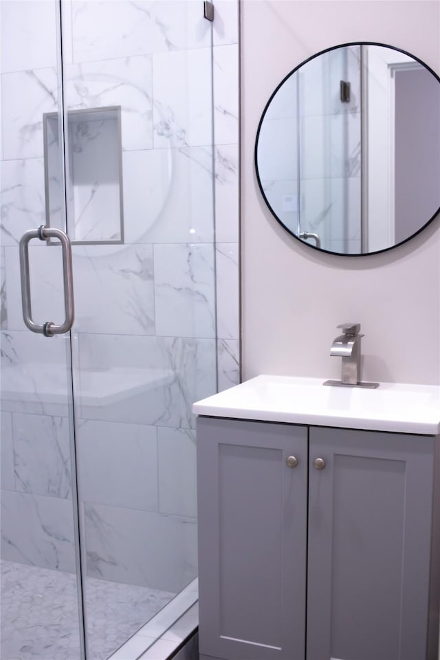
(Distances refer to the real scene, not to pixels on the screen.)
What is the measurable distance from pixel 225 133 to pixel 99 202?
77 cm

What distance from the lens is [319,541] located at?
1.69 metres

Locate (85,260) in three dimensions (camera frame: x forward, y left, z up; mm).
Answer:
(1555, 318, 165)

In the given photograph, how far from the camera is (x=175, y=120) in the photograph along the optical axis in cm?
202

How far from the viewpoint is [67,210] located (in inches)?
57.5

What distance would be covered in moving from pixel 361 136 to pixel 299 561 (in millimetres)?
1257

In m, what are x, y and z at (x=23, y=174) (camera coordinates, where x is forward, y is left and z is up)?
(1.36, 0.41, 0.32)

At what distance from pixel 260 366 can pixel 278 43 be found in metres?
1.06

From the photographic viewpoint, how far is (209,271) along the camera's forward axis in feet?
7.33

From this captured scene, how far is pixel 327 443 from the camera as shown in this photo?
1662 mm

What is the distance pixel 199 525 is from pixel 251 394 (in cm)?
42

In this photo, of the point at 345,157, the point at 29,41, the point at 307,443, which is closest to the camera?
the point at 29,41

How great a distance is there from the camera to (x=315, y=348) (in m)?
2.16

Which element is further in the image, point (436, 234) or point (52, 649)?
point (436, 234)

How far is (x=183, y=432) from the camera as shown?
211 centimetres

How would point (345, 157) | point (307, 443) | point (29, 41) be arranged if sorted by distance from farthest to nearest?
point (345, 157)
point (307, 443)
point (29, 41)

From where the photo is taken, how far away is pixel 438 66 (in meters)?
1.94

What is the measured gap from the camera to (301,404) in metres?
2.02

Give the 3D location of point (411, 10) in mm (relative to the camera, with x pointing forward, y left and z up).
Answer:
(1949, -568, 948)

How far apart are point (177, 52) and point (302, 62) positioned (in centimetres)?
40

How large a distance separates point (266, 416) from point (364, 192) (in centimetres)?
80

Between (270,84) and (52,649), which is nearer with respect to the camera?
(52,649)
